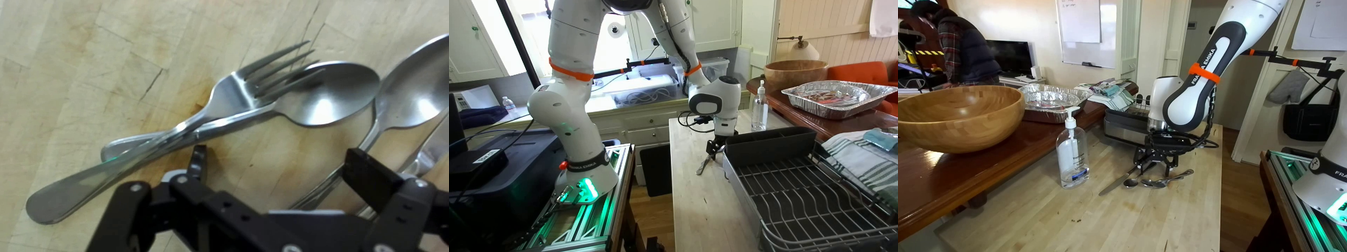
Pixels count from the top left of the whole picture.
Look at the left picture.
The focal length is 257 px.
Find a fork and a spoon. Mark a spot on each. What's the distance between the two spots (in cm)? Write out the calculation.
Fork: at (229, 96), depth ≈ 14.9 cm
Spoon: at (413, 94), depth ≈ 15.8 cm
Offset in the image plane ≈ 11.3 cm
Depth offset = 15.8 - 14.9 = 0.9 cm
Straight-line distance = √(offset in the image plane² + depth offset²) = √(11.3² + 0.9²) = 11.3 cm
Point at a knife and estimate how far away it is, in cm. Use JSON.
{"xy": [435, 143], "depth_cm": 16.7}
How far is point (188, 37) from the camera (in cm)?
14.9
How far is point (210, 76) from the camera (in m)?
0.154
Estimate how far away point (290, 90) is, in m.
0.152
